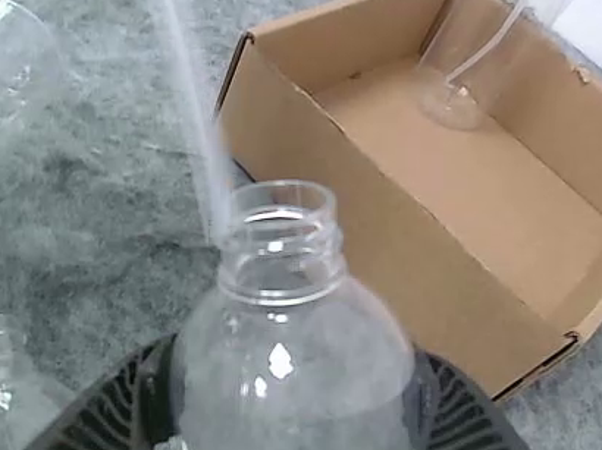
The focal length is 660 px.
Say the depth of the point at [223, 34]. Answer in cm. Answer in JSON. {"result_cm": 32.2}
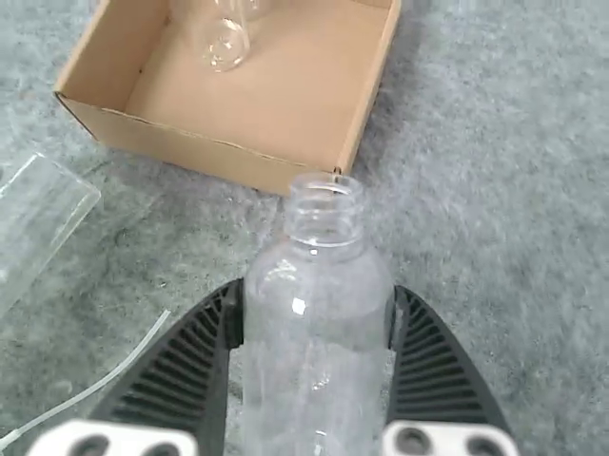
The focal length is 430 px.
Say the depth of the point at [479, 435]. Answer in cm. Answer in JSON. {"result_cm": 7.6}
